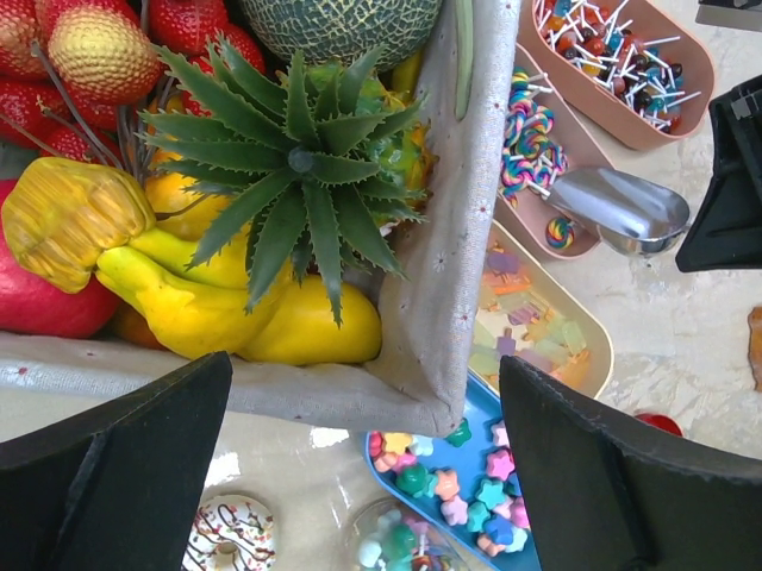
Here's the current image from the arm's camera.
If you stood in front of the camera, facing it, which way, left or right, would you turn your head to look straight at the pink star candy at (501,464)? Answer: Left
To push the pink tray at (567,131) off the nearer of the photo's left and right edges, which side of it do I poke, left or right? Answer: Left
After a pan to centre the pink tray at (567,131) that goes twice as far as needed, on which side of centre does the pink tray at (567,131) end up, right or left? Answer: Left
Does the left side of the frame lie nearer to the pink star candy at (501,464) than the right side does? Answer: No
